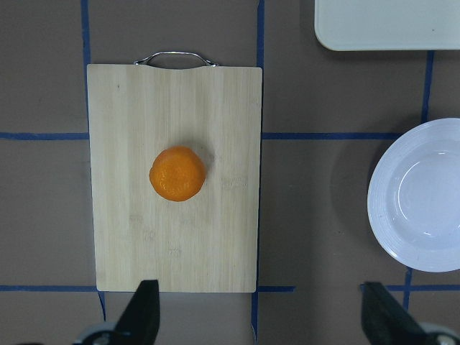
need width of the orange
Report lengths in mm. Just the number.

73

